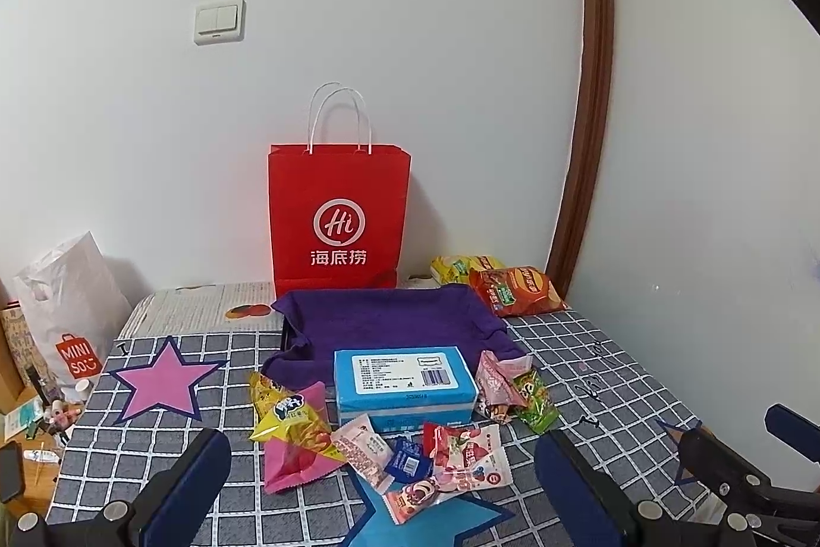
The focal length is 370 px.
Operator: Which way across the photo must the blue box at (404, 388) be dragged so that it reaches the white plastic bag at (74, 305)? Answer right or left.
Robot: Left.
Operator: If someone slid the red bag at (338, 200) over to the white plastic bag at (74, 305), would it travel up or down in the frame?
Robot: Down.
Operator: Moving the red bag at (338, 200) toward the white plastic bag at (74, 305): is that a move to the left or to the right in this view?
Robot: Left.
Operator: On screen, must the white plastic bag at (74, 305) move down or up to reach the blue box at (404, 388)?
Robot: Down.
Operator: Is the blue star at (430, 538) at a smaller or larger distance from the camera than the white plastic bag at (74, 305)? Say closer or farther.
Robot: Closer.
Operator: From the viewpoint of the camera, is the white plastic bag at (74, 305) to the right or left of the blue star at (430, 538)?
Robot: Left.
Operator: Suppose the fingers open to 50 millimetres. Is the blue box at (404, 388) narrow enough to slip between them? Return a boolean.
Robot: False
